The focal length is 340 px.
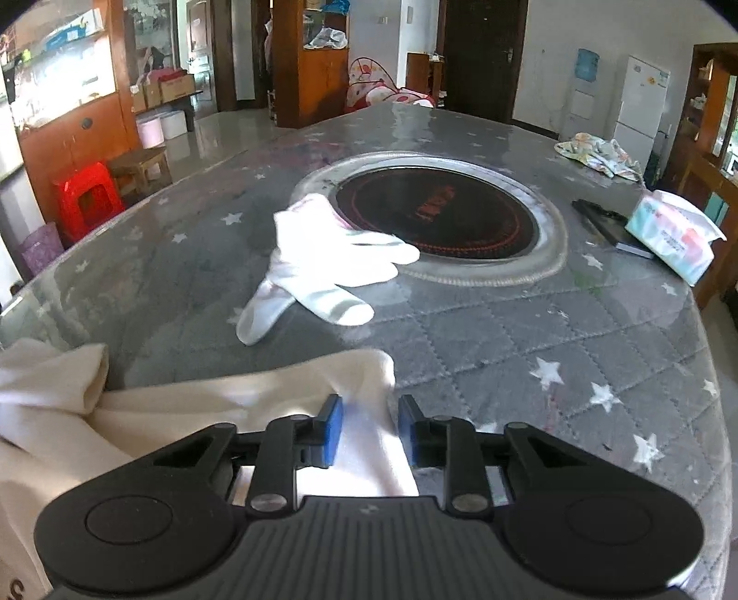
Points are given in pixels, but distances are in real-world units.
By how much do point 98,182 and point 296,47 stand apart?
2194 mm

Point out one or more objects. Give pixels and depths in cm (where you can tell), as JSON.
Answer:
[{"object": "grey star-patterned table", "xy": [530, 332], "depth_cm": 22.4}, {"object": "red stool", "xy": [88, 194], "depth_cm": 116.3}, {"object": "patterned cloth", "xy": [594, 152], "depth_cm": 55.8}, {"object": "tissue pack", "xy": [669, 235]}, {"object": "cream garment", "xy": [194, 406], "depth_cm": 15.8}, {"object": "round cooktop", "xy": [438, 216], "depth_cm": 34.1}]

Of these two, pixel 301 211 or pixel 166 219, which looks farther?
pixel 166 219

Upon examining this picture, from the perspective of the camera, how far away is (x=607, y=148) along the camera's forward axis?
578mm

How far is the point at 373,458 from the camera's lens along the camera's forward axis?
0.140 m

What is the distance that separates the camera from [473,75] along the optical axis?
3224mm

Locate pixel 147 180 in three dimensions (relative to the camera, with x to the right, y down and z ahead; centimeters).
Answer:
(-119.8, -75.0, 146.4)

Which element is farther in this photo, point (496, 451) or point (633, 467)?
point (633, 467)

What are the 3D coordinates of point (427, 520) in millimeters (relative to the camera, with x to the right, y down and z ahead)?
(10, 35, 52)

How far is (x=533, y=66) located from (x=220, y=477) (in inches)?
174.43

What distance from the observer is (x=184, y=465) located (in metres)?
0.068

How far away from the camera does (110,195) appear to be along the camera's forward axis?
1278mm

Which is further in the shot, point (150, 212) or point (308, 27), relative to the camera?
point (308, 27)

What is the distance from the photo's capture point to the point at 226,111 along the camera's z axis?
373.8cm

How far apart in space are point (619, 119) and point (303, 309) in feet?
12.763

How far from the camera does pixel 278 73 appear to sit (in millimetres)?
2548

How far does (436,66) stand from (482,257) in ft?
12.910

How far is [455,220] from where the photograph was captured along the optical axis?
338mm
